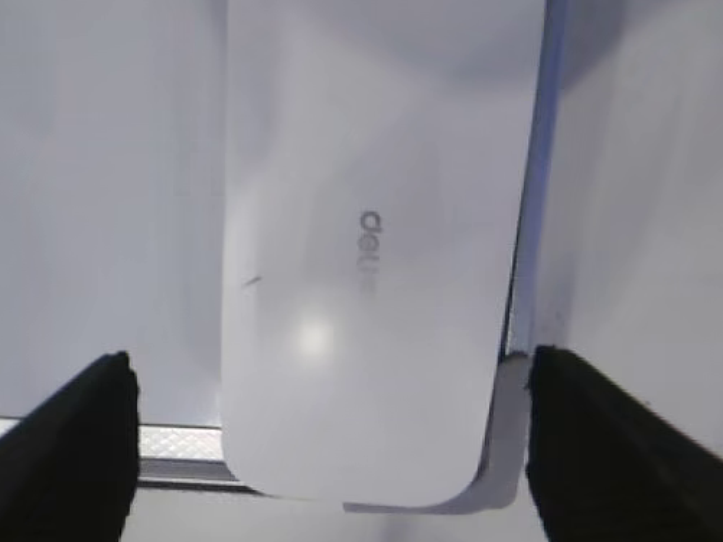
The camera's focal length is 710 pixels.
measured depth of the spot at pixel (136,240) = 196mm
measured depth of the spot at pixel (697,254) = 200mm
measured depth of the spot at pixel (194,281) = 200mm
measured depth of the spot at pixel (375,392) = 163mm
measured depth of the spot at pixel (590,265) = 201mm
measured depth of the spot at pixel (401,296) = 155mm
camera range to the spot at pixel (357,303) = 155mm
